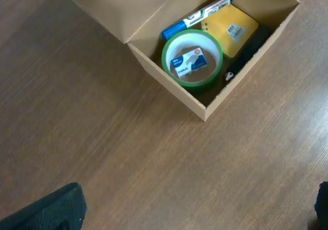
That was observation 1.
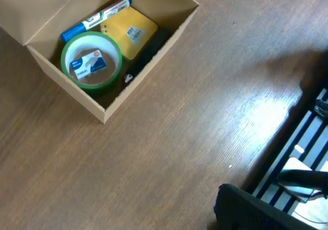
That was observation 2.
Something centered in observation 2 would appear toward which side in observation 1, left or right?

Right

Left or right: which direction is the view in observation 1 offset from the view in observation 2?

Left

